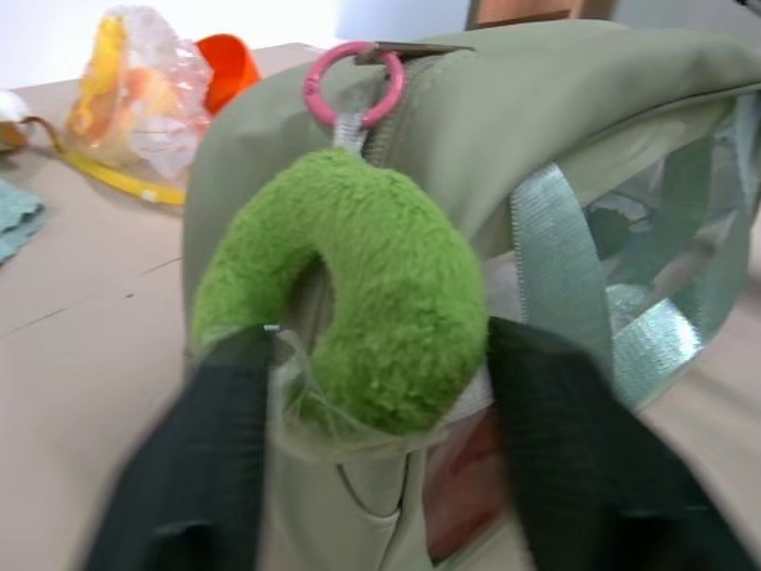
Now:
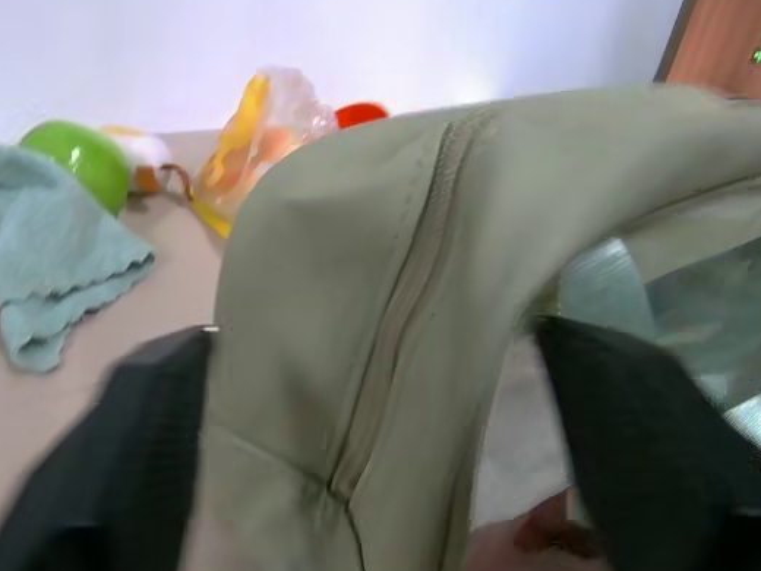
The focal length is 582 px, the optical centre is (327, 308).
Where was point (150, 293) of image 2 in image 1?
[48, 242]
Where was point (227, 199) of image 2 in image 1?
[105, 143]
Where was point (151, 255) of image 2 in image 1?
[40, 206]
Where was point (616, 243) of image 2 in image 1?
moved
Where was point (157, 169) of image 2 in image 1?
[18, 123]
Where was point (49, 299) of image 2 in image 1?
out of view
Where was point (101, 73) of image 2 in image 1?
out of view
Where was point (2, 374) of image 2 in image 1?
out of view
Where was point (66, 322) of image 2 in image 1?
out of view
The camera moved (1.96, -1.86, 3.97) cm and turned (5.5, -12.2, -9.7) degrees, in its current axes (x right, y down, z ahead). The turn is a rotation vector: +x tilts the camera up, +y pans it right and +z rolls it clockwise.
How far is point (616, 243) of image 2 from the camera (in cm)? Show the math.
Same point in image 1: it moved, so can't triangulate
Depth by eye: about 10.9 cm
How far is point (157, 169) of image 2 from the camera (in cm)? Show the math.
Same point in image 1: (18, 123)
Lens distortion: small
With the camera's turn undone = (18, 123) rotated by (-5.5, 12.2, 9.7) degrees = (195, 160)
Shift in x = 195 - 157 = 38 px
Pixels from centre = 195 - 327 = -132 px
Depth = (focal length * move right - pixels from centre * move ahead) / shift = (582 * 1.96 - (-132) * 3.97) / 38 = (1140.72 - (-524.04)) / 38 = 1664.76 / 38 = 43.8 cm
